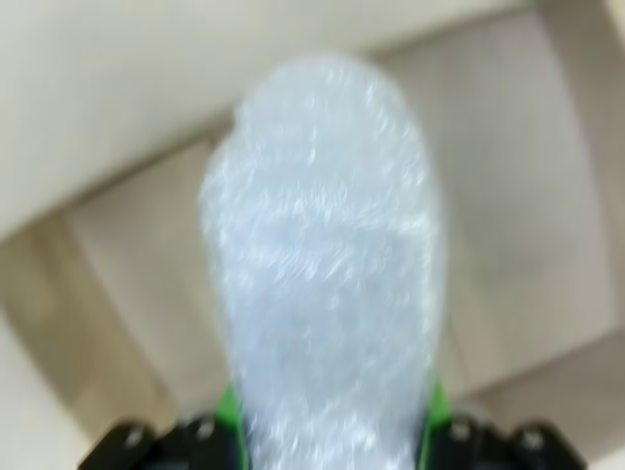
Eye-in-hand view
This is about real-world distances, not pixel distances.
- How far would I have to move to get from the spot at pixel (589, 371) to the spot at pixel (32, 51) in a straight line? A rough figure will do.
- approx. 374 mm
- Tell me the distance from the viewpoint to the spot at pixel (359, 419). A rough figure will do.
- approx. 117 mm
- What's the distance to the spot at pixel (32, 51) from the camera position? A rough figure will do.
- approx. 158 mm
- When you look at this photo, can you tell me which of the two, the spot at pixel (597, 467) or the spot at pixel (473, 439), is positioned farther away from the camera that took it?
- the spot at pixel (597, 467)
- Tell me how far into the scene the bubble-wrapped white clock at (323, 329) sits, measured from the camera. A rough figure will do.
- approx. 113 mm
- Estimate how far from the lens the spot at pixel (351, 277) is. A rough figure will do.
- approx. 110 mm
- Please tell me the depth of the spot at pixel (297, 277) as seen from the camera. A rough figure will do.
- approx. 111 mm
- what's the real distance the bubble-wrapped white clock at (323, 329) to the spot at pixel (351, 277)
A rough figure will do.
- approx. 15 mm
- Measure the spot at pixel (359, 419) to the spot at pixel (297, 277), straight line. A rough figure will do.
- approx. 42 mm
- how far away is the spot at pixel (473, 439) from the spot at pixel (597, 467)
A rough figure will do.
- approx. 195 mm
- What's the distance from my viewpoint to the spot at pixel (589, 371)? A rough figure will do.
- approx. 286 mm
